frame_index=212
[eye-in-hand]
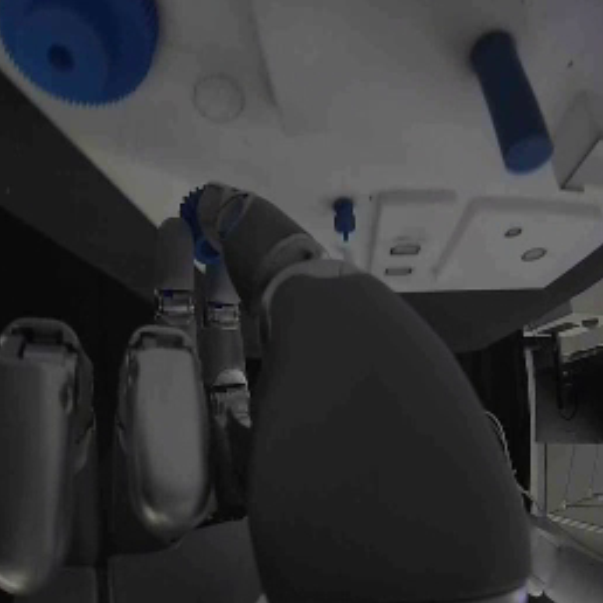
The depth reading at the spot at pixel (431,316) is 16.8 inches.
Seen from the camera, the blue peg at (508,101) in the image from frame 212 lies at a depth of 3.2 inches.
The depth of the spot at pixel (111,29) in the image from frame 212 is 3.0 inches.
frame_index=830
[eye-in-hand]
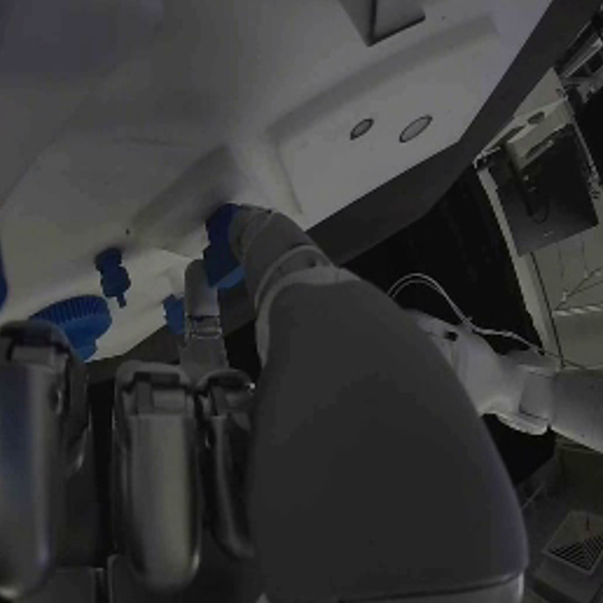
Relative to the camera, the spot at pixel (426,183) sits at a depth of 14.9 inches.
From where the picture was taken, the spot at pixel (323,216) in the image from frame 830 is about 10.3 inches away.
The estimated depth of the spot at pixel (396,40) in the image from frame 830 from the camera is 4.2 inches.
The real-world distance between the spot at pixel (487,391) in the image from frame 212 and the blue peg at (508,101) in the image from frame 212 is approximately 58.4 inches.
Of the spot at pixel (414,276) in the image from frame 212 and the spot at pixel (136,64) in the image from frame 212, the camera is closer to the spot at pixel (136,64) in the image from frame 212.
